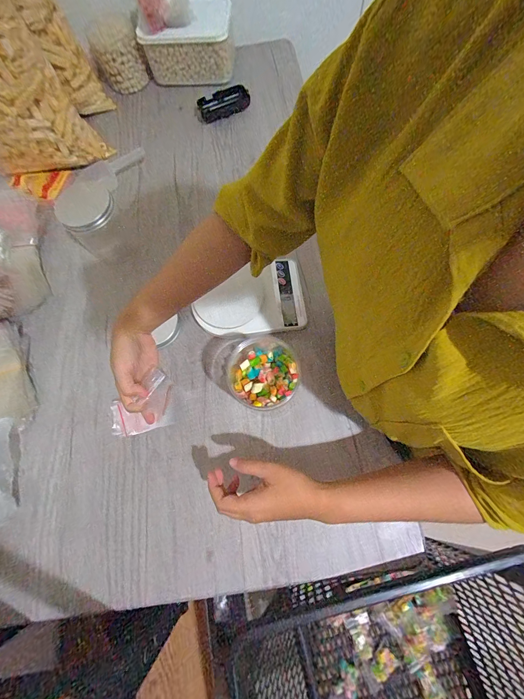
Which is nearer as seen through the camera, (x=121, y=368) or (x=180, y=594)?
(x=121, y=368)

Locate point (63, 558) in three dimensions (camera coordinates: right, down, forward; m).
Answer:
(-0.282, 0.296, 0.428)

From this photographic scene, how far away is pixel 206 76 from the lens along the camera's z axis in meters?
0.65

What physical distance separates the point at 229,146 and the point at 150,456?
2.052 feet

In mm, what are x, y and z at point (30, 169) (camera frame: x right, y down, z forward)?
(-462, -360, 593)

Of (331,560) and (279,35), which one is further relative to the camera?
(279,35)

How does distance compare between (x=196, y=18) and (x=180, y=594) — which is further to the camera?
(x=196, y=18)

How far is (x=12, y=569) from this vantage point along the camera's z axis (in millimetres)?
420

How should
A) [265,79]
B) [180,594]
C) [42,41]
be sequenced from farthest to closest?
[265,79] > [42,41] > [180,594]

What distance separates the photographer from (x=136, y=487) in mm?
446

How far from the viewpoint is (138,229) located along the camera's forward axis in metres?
0.59

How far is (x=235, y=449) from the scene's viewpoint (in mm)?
447

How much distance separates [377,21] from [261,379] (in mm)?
342

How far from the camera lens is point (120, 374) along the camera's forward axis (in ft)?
1.17

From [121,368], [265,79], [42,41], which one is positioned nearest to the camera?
[121,368]

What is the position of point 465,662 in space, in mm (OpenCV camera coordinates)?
(399, 611, 583)

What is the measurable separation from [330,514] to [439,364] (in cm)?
20.9

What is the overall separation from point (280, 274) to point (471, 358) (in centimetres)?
35.3

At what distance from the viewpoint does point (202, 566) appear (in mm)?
404

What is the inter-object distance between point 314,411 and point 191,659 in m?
0.63

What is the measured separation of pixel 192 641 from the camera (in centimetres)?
65.5

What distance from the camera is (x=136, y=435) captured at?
17.86 inches

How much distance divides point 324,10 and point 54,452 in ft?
3.71
